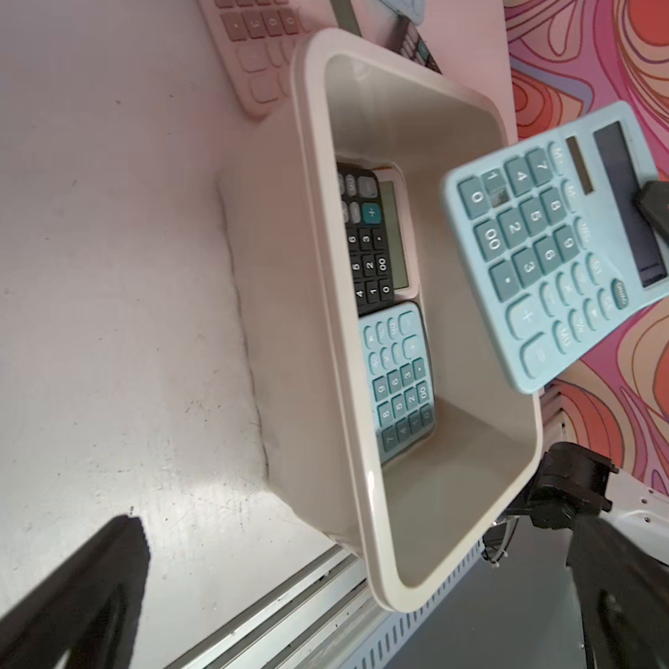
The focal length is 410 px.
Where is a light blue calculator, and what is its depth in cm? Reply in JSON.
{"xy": [569, 262], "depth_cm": 23.4}
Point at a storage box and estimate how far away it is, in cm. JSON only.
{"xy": [408, 106], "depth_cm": 27.5}
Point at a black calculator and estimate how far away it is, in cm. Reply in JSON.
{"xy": [368, 241], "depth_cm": 34.9}
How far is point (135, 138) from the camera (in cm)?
26.3
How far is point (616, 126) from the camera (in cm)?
25.2
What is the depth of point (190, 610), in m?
0.271
